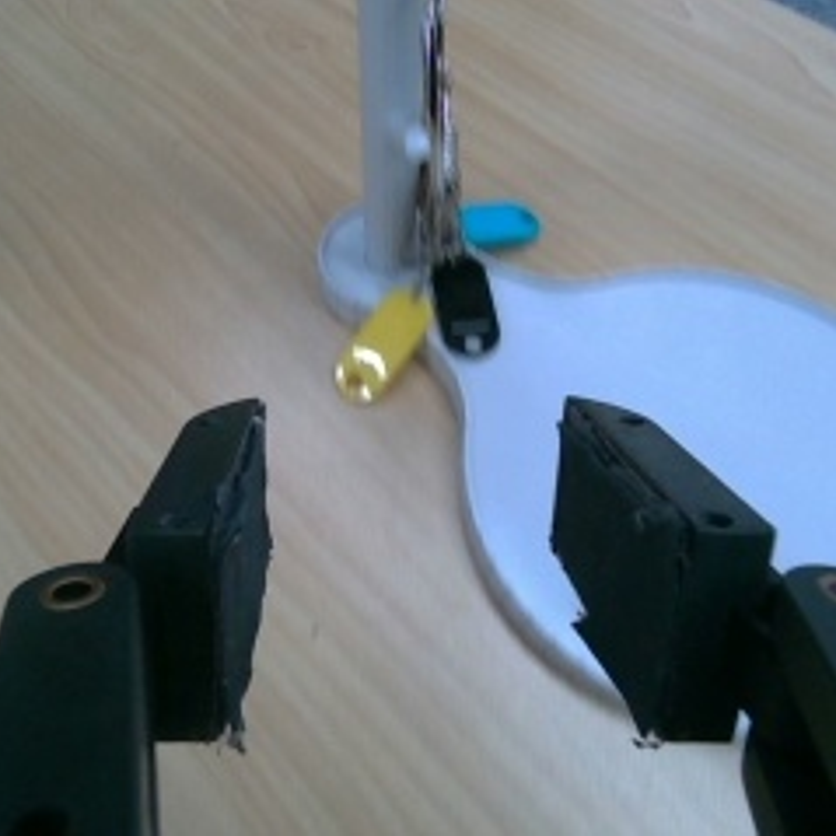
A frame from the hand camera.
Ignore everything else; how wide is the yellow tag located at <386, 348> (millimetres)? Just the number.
21

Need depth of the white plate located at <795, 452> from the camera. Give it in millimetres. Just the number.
255

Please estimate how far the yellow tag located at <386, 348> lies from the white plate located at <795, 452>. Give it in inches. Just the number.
5.7

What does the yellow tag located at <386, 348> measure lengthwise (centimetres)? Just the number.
4.8

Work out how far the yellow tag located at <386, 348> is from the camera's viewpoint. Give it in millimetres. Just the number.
284

